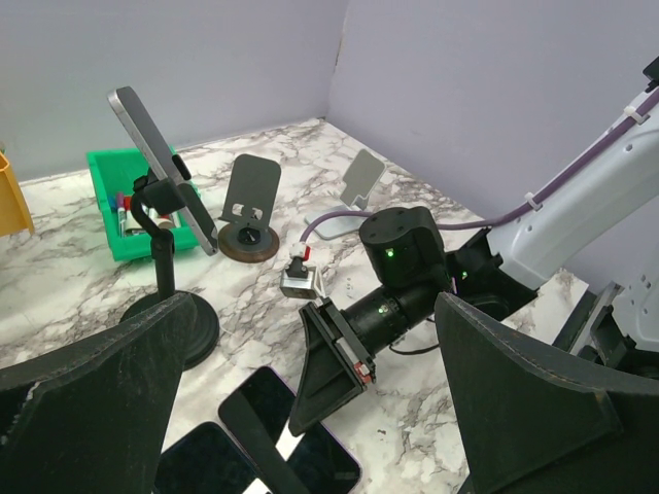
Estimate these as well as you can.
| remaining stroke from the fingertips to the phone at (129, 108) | 187 mm |
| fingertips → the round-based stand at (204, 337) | 355 mm |
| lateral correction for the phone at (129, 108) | Left |
